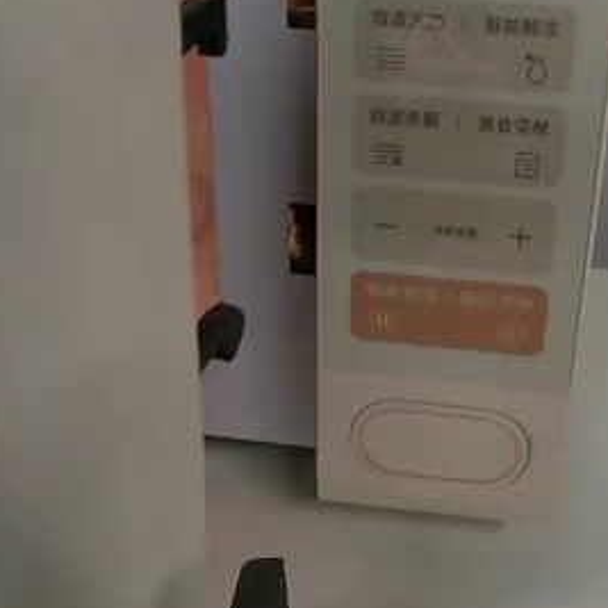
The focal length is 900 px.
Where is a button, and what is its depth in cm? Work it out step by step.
Pixel: (411, 438)
Opposite edges: (351, 432), (530, 451)
Size in the image = √((530 − 351)² + (451 − 432)²) = 180 px
True size ≈ 5.8 cm
Depth = focal length × true size ÷ size in the image = 900 × 5.8 ÷ 180 = 29.0 cm
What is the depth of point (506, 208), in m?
0.25
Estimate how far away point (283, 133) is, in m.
0.26
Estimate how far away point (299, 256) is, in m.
0.28
